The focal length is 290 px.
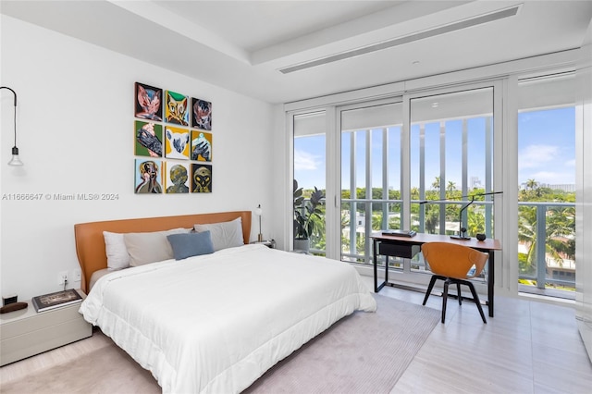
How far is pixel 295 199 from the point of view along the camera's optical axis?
509cm

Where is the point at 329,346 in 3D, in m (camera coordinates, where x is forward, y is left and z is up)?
(2.36, -0.27, -1.20)

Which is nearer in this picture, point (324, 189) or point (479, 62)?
point (479, 62)

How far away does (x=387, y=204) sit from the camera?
14.5ft

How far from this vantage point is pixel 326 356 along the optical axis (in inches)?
87.3

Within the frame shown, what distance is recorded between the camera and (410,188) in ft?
13.2

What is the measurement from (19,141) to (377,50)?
3.39 meters

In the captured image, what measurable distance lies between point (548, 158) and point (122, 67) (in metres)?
5.16

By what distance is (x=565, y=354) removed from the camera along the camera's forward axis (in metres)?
2.24

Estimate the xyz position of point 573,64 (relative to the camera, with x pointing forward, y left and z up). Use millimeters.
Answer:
(3066, -2897, 1388)

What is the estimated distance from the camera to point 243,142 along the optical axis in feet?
14.9

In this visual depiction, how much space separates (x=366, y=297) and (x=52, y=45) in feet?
12.4

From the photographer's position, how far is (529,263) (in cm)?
370

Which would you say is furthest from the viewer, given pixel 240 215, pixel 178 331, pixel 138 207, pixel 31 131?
pixel 240 215

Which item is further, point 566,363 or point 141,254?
point 141,254

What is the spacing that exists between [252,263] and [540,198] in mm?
3665

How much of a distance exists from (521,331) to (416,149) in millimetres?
2345

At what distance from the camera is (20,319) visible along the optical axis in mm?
2133

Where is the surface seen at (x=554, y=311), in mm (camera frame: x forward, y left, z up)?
(3025, -2667, -1178)

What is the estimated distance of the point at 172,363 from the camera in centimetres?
156

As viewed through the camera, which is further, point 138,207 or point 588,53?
point 138,207

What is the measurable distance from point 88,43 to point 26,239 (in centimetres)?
191

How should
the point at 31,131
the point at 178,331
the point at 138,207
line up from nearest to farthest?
1. the point at 178,331
2. the point at 31,131
3. the point at 138,207
